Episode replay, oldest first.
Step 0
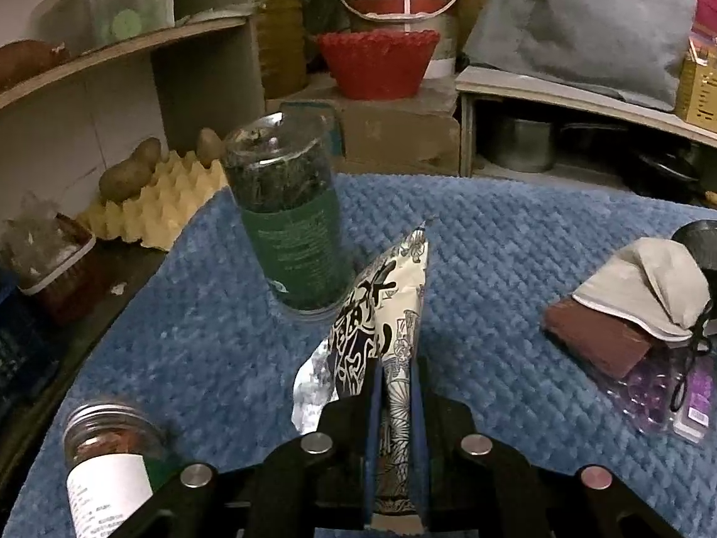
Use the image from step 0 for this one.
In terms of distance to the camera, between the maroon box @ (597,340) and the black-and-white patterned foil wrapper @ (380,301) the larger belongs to the maroon box.
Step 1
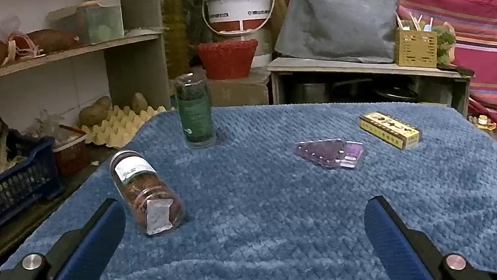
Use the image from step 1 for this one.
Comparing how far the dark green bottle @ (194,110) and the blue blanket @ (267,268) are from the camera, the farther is the dark green bottle.
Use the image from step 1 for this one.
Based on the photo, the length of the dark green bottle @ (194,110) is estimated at 13.1 cm.
